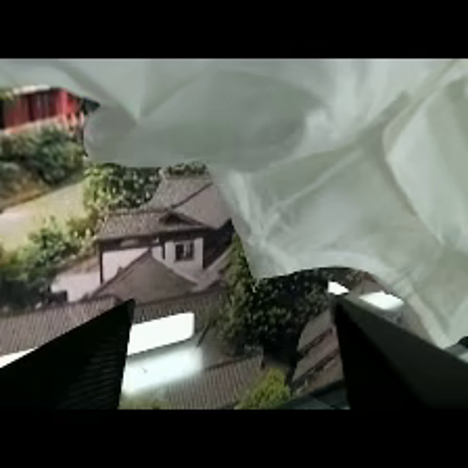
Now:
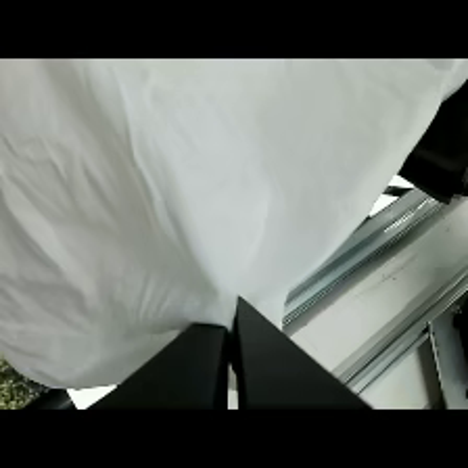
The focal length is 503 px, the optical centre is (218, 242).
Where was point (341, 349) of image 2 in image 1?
out of view
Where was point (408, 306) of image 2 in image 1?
out of view
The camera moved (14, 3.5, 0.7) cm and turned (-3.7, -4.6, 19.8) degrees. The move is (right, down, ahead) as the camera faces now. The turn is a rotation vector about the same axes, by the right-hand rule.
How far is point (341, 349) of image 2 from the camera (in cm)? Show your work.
In image 1: out of view, so can't triangulate
Estimated depth ≈ 45.2 cm
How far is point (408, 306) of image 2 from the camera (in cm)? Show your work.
In image 1: out of view, so can't triangulate
Estimated depth ≈ 49.6 cm
